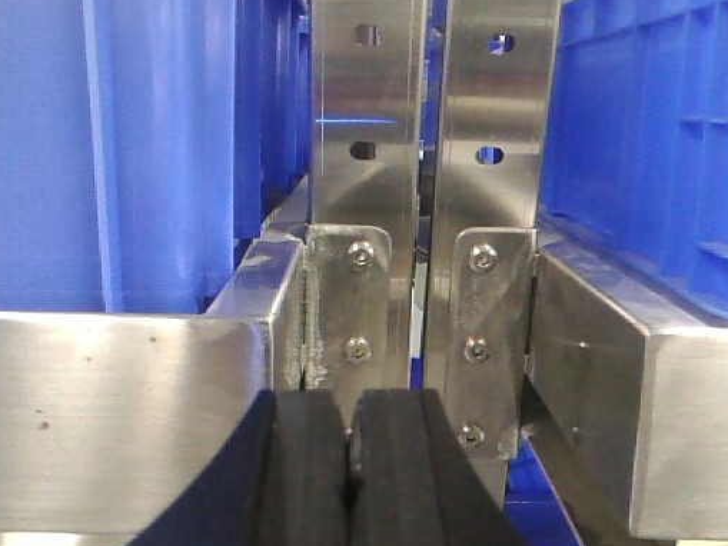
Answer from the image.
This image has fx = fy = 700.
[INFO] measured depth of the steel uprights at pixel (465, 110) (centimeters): 32.3
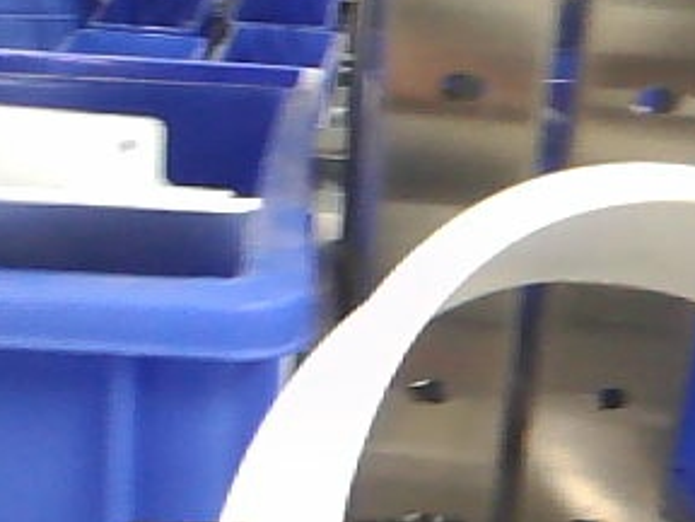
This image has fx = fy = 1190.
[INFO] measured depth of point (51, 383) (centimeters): 29.1
